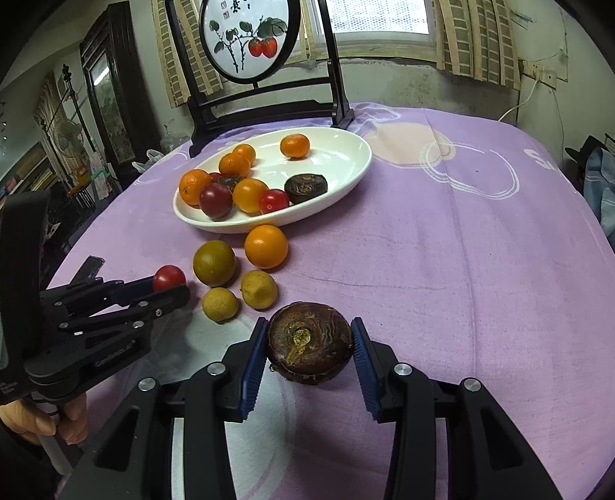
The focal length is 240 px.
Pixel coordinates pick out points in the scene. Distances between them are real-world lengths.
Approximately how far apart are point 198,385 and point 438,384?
8.3cm

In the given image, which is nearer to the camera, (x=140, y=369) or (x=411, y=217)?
(x=140, y=369)

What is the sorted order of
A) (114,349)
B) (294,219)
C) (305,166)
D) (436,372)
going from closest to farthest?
1. (114,349)
2. (436,372)
3. (294,219)
4. (305,166)

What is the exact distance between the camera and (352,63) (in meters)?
0.770

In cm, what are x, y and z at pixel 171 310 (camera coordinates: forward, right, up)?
(15.3, -10.0, -4.3)

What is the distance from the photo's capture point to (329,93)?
0.906 meters

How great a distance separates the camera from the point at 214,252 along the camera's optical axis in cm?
18.1

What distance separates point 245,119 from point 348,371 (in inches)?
20.80

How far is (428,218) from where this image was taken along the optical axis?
20.9cm

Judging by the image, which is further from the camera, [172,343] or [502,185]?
[502,185]

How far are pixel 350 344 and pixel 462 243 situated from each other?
149mm

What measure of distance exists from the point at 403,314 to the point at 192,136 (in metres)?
0.573

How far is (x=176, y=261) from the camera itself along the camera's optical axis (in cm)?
23.2

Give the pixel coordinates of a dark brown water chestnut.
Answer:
(309, 343)

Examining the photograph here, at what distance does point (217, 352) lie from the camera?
154 mm

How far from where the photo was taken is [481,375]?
0.105 metres

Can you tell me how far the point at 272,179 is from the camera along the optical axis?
0.304 metres

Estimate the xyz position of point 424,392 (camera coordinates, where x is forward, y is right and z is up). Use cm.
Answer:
(5.9, 3.7, -4.4)
